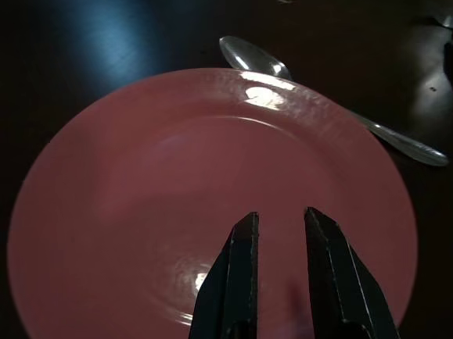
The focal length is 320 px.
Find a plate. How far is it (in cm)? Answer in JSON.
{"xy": [156, 189], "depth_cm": 18.5}
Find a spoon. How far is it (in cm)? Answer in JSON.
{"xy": [405, 144], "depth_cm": 22.8}
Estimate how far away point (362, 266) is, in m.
0.078
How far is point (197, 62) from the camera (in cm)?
25.8
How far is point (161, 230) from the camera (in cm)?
17.1
